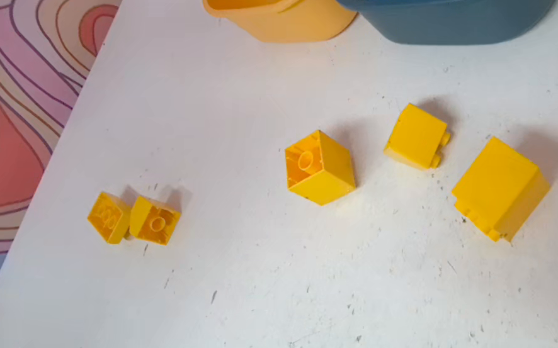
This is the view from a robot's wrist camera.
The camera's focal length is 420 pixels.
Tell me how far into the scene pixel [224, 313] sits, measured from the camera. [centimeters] Roughly 36.3 centimeters.
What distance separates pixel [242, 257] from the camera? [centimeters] Its depth is about 37.0 centimeters.
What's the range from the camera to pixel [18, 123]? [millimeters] It's roughly 759 millimeters from the lens.
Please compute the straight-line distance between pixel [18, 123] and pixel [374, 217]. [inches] About 25.8 inches.
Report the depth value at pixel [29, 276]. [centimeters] Somewhere near 62.7 centimeters.
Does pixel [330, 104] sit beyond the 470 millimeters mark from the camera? no
